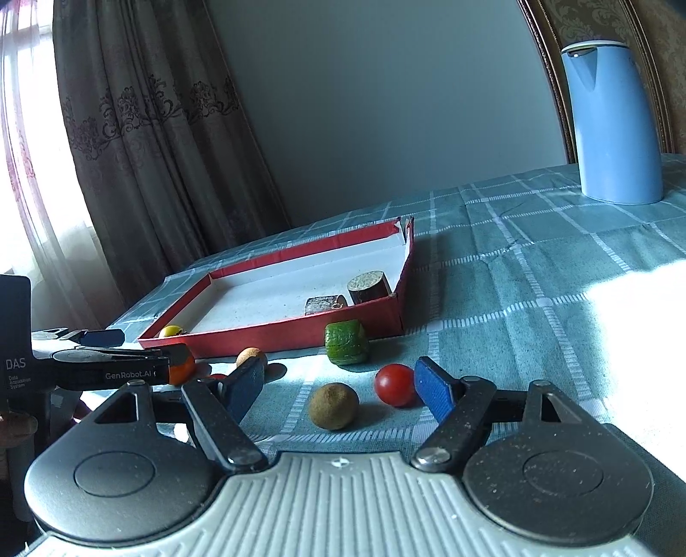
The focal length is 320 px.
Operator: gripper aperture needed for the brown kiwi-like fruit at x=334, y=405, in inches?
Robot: approximately 1 in
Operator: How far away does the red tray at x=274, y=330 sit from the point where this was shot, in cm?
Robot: approximately 26 cm
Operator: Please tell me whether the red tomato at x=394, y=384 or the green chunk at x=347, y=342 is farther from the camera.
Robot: the green chunk
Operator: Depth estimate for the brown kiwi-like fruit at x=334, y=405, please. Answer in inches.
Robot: approximately 7 in
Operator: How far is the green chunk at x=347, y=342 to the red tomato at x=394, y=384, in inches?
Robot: approximately 2 in
